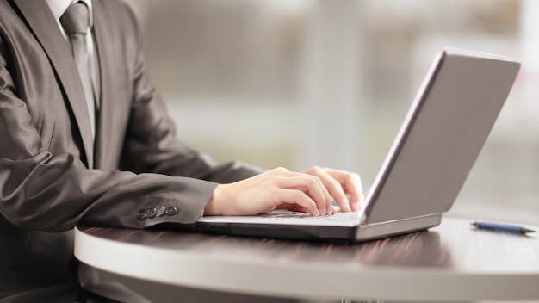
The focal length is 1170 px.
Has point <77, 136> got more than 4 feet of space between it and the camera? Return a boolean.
True
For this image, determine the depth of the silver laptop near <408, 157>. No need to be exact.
4 feet
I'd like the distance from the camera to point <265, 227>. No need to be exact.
5 feet
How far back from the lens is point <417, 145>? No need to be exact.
4 feet
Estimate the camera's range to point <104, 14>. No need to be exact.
6 feet
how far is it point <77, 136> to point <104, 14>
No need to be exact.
1 foot
